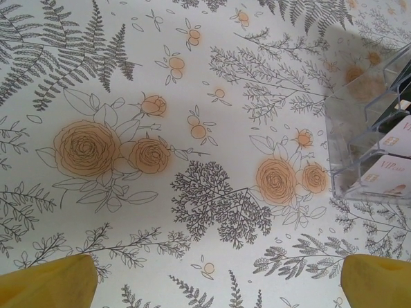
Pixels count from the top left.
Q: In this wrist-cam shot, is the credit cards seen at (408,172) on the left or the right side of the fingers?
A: The credit cards seen at (408,172)? right.
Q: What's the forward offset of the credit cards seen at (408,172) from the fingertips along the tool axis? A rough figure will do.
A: About 15 centimetres along the axis.
